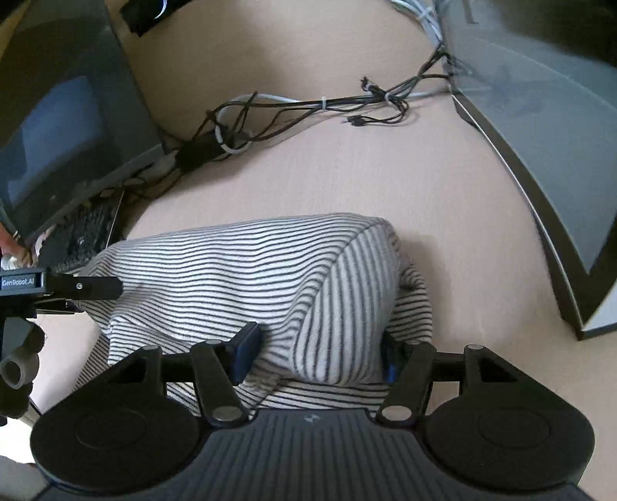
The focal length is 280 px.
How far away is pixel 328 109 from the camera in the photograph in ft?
1.29

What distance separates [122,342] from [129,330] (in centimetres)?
1.0

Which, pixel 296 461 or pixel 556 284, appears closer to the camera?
pixel 296 461

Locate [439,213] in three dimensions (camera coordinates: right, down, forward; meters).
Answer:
(0.103, -0.039, 0.211)

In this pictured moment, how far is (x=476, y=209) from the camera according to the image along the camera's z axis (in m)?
0.20

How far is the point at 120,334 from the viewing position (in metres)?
0.16

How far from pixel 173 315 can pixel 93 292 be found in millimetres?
88

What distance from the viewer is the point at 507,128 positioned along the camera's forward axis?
0.18 m

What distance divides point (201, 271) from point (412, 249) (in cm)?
14.3

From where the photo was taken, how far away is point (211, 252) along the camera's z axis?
0.17 meters

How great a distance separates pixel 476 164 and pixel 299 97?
320 millimetres

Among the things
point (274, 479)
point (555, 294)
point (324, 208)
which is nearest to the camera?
point (274, 479)

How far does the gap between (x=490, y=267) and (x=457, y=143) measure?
175mm

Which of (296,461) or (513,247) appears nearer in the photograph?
(296,461)

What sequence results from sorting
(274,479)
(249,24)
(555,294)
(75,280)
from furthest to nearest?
(249,24)
(75,280)
(555,294)
(274,479)

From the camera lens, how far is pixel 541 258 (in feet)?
0.50

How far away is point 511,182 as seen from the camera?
206 mm

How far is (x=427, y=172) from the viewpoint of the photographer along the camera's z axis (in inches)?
9.88

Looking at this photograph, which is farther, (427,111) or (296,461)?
(427,111)

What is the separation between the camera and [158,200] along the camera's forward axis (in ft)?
1.45

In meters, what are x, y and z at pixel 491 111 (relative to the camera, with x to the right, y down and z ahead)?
(0.174, -0.145, 0.208)

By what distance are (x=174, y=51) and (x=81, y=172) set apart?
271mm

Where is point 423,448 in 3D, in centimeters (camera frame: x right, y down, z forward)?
(2.2, 3.7, 4.5)
